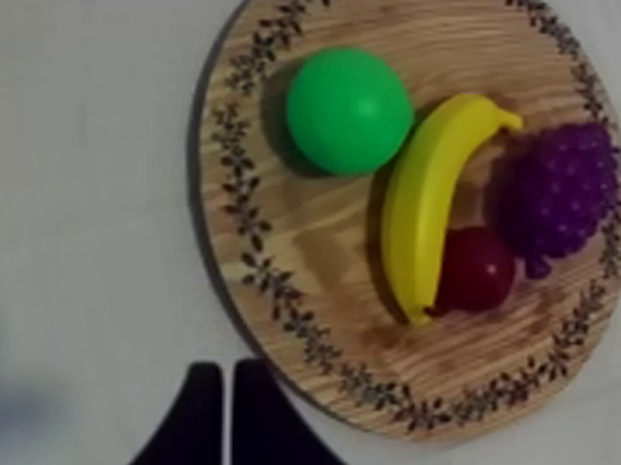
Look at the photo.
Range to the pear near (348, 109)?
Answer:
approx. 34.7cm
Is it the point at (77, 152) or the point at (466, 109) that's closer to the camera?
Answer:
the point at (77, 152)
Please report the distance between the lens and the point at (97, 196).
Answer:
approx. 34.9cm
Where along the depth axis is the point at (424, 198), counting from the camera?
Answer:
approx. 37.6cm
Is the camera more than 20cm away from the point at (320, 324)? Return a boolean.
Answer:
true
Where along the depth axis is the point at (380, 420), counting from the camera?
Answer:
approx. 38.3cm
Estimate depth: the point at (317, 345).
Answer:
approx. 37.5cm
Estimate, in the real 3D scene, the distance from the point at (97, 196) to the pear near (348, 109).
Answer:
approx. 14.1cm
